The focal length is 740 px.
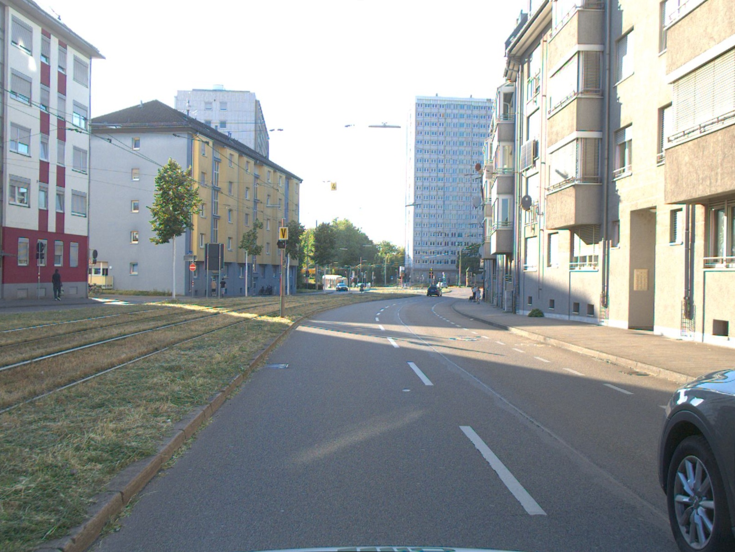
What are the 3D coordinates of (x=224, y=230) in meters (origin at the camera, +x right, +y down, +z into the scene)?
(-14.77, -4.44, 76.43)

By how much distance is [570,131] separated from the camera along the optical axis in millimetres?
25197

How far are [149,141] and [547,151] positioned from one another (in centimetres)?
4946

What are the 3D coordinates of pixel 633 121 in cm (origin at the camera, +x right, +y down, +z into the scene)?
(786, -435, 2201)

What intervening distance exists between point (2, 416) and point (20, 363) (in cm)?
475

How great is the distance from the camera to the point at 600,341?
17642 millimetres

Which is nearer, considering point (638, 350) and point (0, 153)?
point (638, 350)

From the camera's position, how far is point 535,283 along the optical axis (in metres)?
32.9

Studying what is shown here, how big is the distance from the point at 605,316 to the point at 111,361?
16845 millimetres

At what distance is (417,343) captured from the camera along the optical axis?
17224 millimetres

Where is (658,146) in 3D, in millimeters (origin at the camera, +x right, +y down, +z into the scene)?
(7920, -3375, 20320)

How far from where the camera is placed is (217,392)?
899 cm

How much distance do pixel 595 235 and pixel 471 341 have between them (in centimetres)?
944

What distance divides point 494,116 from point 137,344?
31.5 meters

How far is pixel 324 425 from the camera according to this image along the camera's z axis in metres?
7.79

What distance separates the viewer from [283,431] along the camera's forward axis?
7400mm

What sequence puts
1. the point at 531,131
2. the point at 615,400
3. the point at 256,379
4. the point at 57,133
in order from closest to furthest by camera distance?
the point at 615,400, the point at 256,379, the point at 531,131, the point at 57,133

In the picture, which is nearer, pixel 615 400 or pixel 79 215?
pixel 615 400

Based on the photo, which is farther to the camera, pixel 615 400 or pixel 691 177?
pixel 691 177

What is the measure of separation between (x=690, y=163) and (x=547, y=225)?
11.5m

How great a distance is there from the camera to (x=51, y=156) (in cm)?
4485

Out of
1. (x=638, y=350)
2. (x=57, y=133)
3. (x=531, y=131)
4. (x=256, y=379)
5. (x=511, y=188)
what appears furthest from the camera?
(x=57, y=133)

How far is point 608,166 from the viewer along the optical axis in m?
24.0
